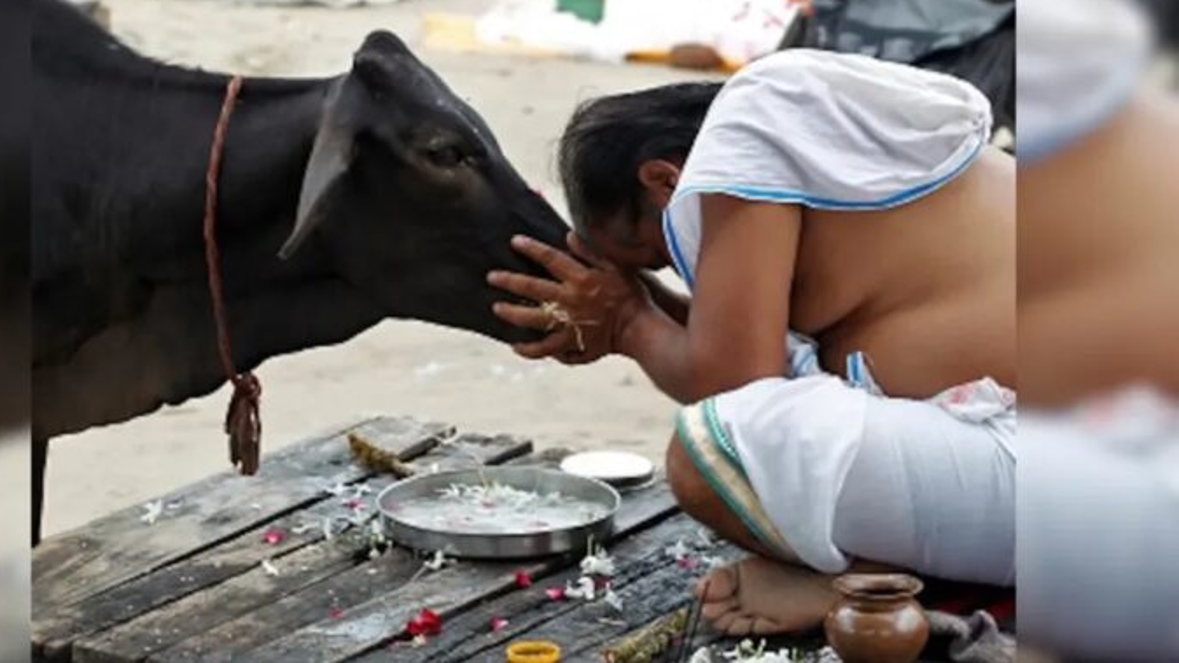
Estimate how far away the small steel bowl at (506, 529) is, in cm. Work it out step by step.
Opposite edges: (376, 505), (620, 505)
Physical span: about 40.4 cm
Span in pixels = 620 - 376 = 244 px
Focal length: about 2080 px
Distance from the camera = focal length * physical span / span in pixels = 2080 * 40.4 / 244 = 344.4 cm
